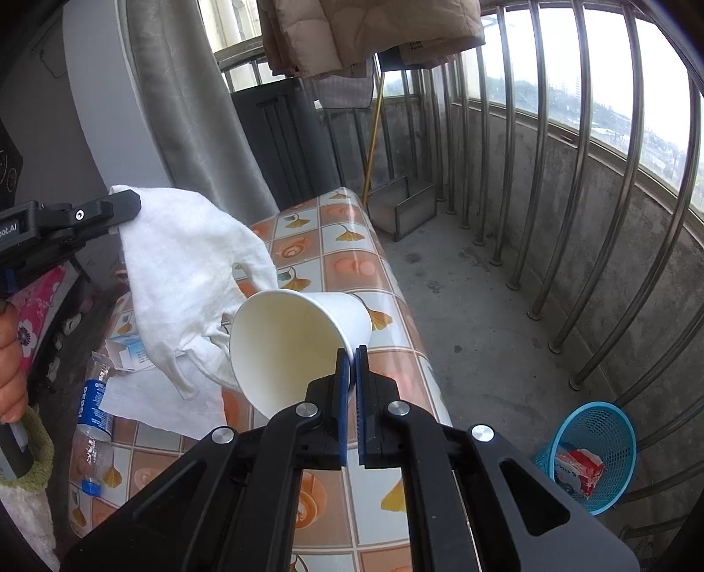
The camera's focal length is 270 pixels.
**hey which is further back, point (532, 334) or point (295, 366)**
point (532, 334)

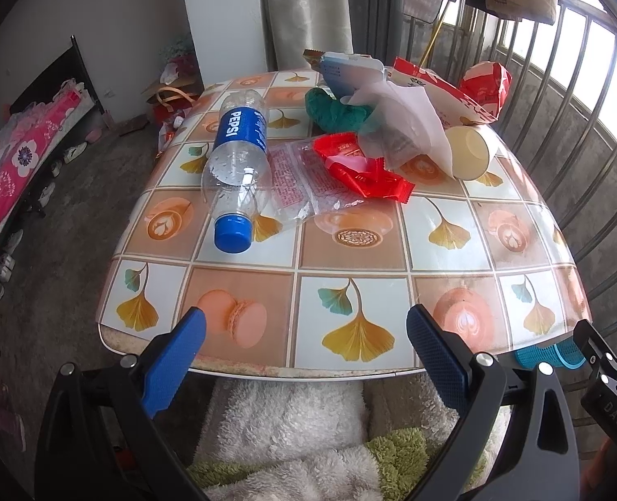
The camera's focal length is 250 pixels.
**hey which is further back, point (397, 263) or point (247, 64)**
point (247, 64)

